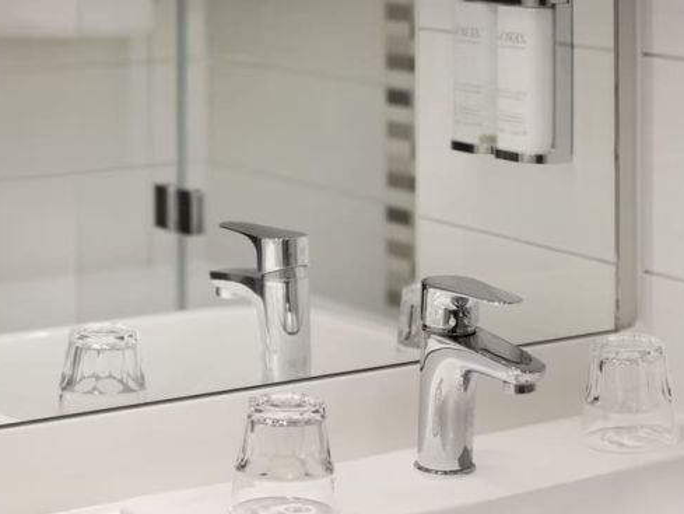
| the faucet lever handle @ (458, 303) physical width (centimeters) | 4.6 |
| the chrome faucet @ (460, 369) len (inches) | 6.0 |
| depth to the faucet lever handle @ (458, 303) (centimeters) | 195.5 |
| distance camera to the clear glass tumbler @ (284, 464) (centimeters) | 188.8 |
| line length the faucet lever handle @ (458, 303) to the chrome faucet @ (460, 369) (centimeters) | 5.2 |
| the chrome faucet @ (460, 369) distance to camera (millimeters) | 1962 |
